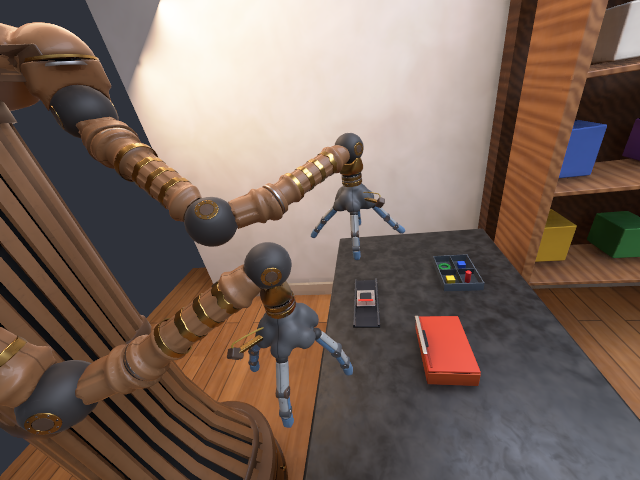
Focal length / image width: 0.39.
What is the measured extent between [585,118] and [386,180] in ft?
3.486

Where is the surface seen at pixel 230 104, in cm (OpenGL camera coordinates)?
(-58.8, 89.0, -174.1)

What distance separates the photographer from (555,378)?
698 mm

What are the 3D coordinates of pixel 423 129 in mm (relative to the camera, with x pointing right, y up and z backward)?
(646, 690, -1656)

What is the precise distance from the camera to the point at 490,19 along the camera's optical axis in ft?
4.459

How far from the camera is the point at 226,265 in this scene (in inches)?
96.39

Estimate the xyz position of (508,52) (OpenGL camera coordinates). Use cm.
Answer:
(95.9, 95.4, -134.9)

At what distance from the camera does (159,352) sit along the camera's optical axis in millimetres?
434

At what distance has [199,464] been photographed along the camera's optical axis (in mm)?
984

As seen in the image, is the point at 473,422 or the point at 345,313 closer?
the point at 473,422

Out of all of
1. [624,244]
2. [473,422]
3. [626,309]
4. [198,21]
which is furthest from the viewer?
[626,309]

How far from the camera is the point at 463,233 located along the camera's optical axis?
1.372 m

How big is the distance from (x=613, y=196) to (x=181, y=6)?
274.6 cm

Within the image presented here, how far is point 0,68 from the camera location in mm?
524

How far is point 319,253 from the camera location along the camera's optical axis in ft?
7.334

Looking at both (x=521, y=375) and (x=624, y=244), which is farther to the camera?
(x=624, y=244)

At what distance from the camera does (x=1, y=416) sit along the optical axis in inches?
24.73

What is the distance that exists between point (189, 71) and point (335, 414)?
6.591 feet

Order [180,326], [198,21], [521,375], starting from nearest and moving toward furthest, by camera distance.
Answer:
[180,326]
[521,375]
[198,21]

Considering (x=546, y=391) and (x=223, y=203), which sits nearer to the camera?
(x=223, y=203)

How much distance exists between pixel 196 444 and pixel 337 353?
0.867 m

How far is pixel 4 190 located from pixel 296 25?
152.4 centimetres

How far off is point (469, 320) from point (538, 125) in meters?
0.925
